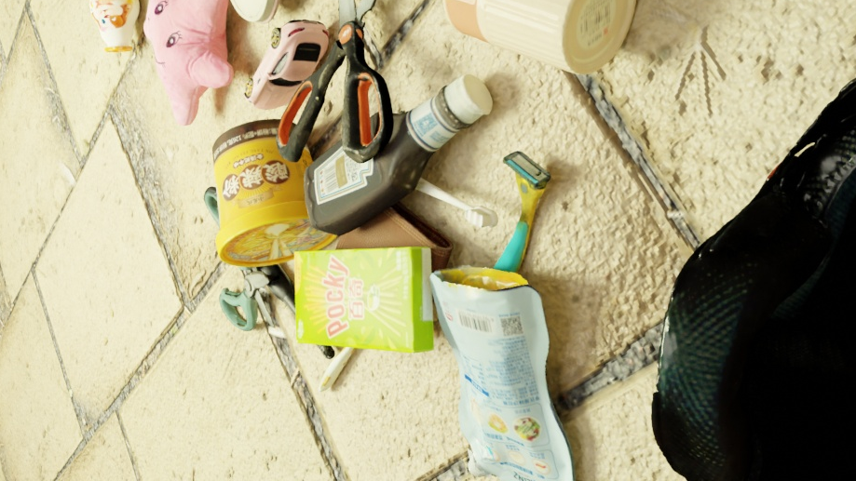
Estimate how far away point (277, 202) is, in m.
0.783
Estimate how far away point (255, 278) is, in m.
0.942
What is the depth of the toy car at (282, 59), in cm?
84.4
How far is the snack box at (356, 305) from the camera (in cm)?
74.0
